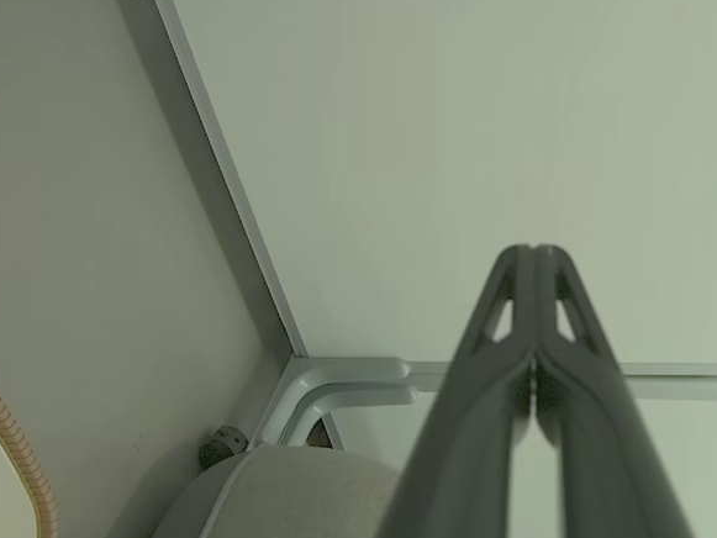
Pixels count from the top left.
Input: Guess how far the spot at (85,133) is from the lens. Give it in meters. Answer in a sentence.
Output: The spot at (85,133) appears at a camera distance of 0.688 m.
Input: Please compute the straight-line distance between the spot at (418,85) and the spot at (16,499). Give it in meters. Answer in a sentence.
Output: As the crow flies, the spot at (418,85) to the spot at (16,499) is 0.486 m.
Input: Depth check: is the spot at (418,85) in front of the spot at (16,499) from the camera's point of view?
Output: no
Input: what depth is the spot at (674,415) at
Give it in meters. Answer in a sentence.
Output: The estimated depth of the spot at (674,415) from the camera is 0.861 m.
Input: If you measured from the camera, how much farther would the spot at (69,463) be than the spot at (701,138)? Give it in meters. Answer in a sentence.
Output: The depth gap between the spot at (701,138) and the farther spot at (69,463) is 0.107 m.
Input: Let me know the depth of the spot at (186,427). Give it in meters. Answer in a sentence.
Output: The spot at (186,427) appears at a camera distance of 0.855 m.
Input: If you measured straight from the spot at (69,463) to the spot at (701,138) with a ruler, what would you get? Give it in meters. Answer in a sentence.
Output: The direct distance between the spot at (69,463) and the spot at (701,138) works out to 0.727 m.
